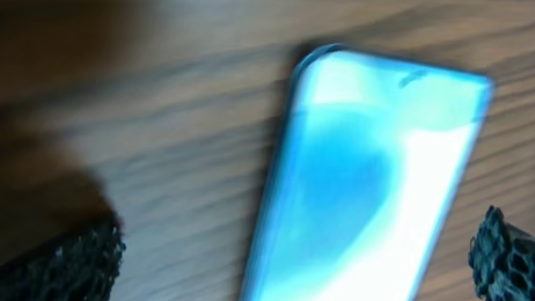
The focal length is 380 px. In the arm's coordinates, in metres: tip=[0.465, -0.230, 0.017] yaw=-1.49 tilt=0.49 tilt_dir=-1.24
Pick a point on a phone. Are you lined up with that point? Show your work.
Phone: at (387, 112)
Spot straight below the gripper: (273, 203)
Offset right in the image ≈ 0.036 m
Offset up in the image ≈ 0.023 m
Image right, in the arm's axes = (cos(yaw), sin(yaw)) = (cos(-1.49), sin(-1.49)) = (0.081, -0.997)
Image up, in the arm's axes = (-sin(yaw), cos(yaw)) = (0.997, 0.081)
Move = offset right * image right + offset up * image up = 0.036 * (0.081, -0.997) + 0.023 * (0.997, 0.081) = (0.026, -0.034) m
Target = tip + move = (0.465, -0.230) + (0.026, -0.034) = (0.491, -0.264) m
Length of the move = sqrt(0.026^2 + (-0.034)^2) = 0.043 m
Lined up (within 0.02 m)? 0.043 >= 0.02, so no
